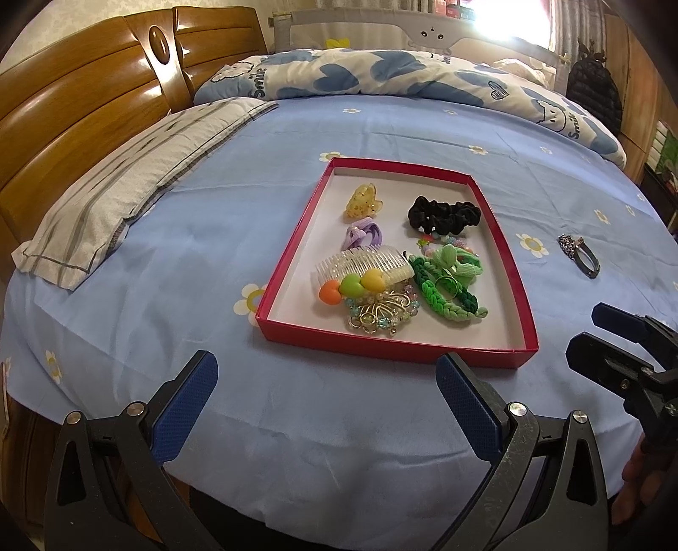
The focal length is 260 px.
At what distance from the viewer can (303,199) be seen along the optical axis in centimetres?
33.1

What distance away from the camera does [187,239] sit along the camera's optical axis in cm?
29.2

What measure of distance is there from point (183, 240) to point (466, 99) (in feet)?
3.151

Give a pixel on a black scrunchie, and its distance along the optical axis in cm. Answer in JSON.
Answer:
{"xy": [445, 215], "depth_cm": 28.3}

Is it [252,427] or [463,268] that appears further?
[463,268]

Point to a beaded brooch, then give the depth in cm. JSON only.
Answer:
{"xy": [377, 316], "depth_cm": 19.8}

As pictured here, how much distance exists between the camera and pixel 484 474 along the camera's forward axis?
0.114 meters

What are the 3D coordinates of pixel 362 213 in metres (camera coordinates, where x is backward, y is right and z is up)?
(-0.294, 0.041, 0.075)

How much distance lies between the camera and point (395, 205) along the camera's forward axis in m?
0.316

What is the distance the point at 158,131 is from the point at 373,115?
587 mm

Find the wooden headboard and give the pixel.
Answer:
(85, 98)

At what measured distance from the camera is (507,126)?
1.969 feet

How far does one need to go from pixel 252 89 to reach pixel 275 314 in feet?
2.845

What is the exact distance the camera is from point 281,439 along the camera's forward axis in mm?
147

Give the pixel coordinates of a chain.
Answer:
[581, 254]

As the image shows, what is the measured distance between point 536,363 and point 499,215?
8.83 inches

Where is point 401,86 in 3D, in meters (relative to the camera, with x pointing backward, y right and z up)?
(-0.702, 0.257, 0.668)

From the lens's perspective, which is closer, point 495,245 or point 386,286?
point 386,286

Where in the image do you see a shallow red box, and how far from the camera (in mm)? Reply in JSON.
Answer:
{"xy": [293, 254], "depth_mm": 238}

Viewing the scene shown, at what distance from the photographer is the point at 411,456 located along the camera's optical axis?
13.3 cm

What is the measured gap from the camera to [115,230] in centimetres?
29.3

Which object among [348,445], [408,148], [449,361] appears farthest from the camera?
[408,148]

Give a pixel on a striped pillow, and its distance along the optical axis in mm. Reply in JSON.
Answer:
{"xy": [127, 187], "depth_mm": 331}
